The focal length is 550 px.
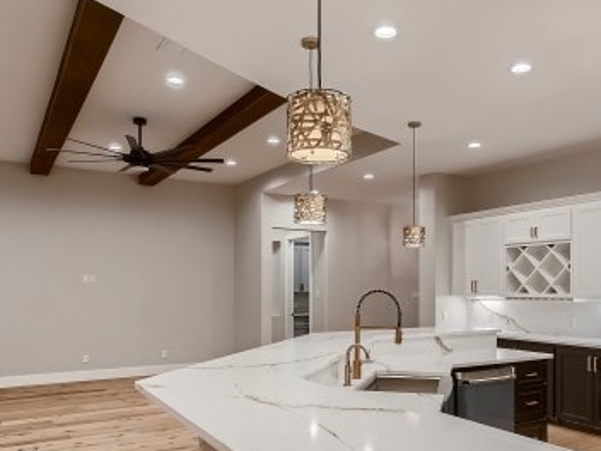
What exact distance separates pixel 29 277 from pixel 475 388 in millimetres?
6735

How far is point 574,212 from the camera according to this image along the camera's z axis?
221 inches

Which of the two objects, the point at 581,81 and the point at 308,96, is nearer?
the point at 308,96

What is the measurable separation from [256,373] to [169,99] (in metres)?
3.63

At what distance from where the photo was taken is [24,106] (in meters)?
5.68

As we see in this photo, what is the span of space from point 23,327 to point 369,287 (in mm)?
5670

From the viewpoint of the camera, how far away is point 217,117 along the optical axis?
5770mm

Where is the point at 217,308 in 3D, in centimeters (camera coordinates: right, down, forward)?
(-139, 143, 933)

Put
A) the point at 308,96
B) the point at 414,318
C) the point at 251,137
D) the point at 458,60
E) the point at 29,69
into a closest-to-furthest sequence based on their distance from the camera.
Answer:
the point at 308,96
the point at 458,60
the point at 29,69
the point at 251,137
the point at 414,318

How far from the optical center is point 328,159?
85.5 inches

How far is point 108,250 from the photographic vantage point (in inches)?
340

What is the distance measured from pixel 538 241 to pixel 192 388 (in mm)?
5069

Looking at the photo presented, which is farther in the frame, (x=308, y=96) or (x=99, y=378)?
(x=99, y=378)

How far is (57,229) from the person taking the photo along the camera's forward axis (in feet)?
27.4

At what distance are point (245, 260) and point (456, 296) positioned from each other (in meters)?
3.68

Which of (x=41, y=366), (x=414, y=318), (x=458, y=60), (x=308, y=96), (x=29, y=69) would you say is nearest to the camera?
(x=308, y=96)

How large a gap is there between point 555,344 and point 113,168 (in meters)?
6.37

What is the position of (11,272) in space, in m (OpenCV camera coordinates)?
(-4.03, 0.70, 8.00)

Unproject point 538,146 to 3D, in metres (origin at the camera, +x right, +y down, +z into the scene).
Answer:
(2.55, -0.83, 5.82)

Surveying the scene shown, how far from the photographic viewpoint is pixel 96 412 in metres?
6.06

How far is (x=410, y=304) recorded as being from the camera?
1059cm

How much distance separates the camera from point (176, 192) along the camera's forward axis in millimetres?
9200

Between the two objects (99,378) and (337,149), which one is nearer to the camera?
(337,149)
